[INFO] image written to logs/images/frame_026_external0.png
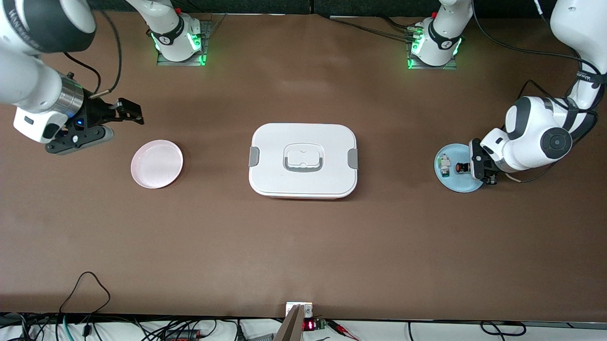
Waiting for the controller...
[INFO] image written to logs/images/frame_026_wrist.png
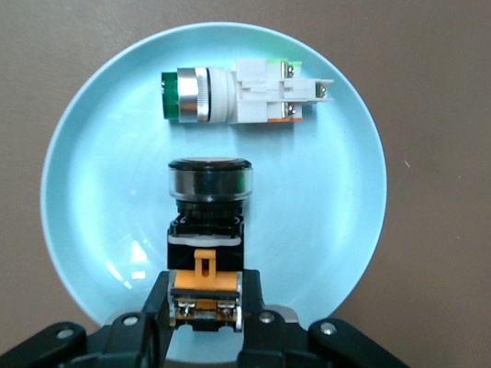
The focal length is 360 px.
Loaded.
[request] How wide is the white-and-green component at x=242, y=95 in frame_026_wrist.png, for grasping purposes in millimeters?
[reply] ~30 mm.
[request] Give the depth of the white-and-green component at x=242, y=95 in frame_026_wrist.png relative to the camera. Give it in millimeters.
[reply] ~166 mm.
